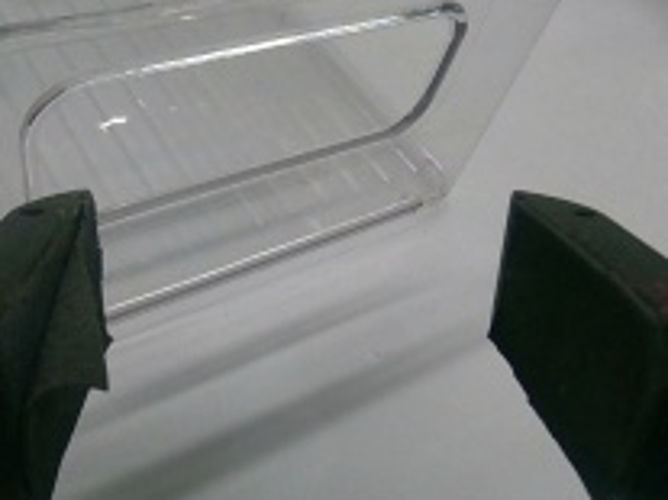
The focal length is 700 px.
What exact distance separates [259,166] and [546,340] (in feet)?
0.367

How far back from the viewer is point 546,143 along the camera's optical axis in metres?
0.235

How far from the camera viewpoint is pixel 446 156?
19.3 centimetres

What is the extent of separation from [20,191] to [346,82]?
0.144 m

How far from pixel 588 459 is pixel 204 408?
0.082 meters

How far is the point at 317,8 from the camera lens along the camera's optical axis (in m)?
0.113

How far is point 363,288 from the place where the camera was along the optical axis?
0.582 feet

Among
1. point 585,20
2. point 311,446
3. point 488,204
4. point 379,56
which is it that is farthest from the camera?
point 585,20

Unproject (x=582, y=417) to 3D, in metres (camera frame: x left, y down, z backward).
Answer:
(-0.031, 0.021, -0.091)

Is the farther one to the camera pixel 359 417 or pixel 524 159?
pixel 524 159

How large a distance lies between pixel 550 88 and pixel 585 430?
7.34 inches

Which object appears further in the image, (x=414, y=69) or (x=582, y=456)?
(x=414, y=69)

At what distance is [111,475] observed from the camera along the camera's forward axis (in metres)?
0.132

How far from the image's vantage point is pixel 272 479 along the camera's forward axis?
14.1 cm

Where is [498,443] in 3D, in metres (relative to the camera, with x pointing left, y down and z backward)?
(-0.037, 0.044, -0.161)

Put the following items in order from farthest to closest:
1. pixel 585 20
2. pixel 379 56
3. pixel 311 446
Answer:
pixel 585 20 > pixel 379 56 > pixel 311 446

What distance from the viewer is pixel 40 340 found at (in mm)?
78

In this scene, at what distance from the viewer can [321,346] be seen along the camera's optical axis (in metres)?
0.164

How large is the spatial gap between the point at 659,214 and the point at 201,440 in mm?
161

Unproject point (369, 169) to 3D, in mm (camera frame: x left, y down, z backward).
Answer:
(-9, -23, -203)

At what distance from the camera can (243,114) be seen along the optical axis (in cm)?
20.3

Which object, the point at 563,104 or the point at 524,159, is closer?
the point at 524,159
